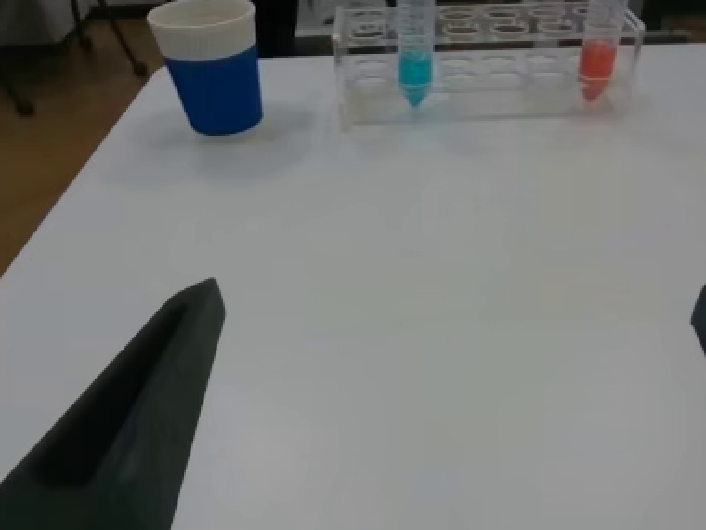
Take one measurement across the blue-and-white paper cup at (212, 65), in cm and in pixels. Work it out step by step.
Actual size ≈ 6.3 cm
Opposite edges: (170, 69), (257, 62)
Size in pixels = √((257 - 170)² + (69 - 62)²) = 87 px
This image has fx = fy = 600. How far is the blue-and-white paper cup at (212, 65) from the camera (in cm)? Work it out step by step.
Distance from the camera = focal length · actual size / size in pixels = 600 · 6.3 / 87 = 43.4 cm
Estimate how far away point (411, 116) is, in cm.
50.3
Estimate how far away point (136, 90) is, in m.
2.39
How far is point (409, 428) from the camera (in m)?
0.28
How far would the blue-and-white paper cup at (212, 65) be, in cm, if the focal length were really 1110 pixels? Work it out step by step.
Distance from the camera = focal length · actual size / size in pixels = 1110 · 6.3 / 87 = 80.4 cm
